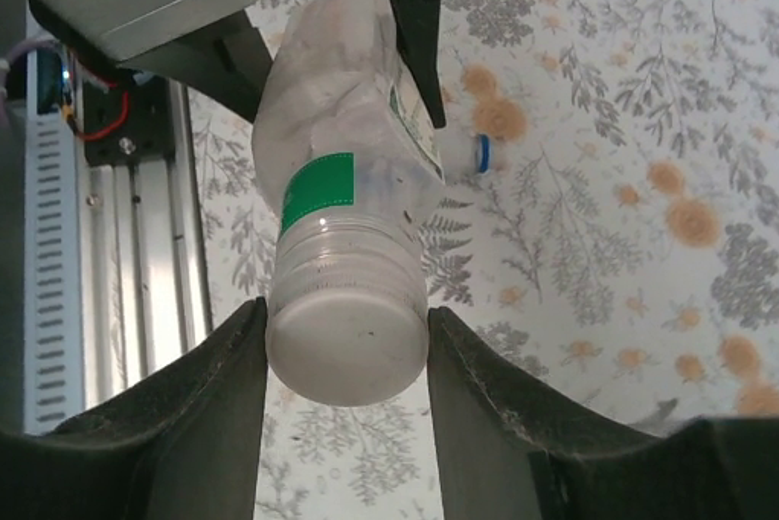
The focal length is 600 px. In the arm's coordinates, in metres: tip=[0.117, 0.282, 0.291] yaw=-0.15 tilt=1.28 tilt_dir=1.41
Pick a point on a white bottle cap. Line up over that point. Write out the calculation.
White bottle cap: pixel (346, 334)
Going straight down, the gripper lands at: (349, 317)
Error right in the image: about -0.001 m
Error up in the image: about -0.006 m
Image right, in the arm's axes = (cos(yaw), sin(yaw)) = (cos(-0.15), sin(-0.15)) = (0.989, -0.149)
Image up, in the arm's axes = (-sin(yaw), cos(yaw)) = (0.149, 0.989)
Move = error right * image right + error up * image up = -0.001 * (0.989, -0.149) + (-0.006) * (0.149, 0.989) = (-0.002, -0.006) m
New position = tip + move = (0.117, 0.282) + (-0.002, -0.006) = (0.115, 0.276) m
Length of the move = sqrt((-0.002)^2 + (-0.006)^2) = 0.006 m
Lined up already (within 0.02 m)? 0.006 < 0.02, so yes
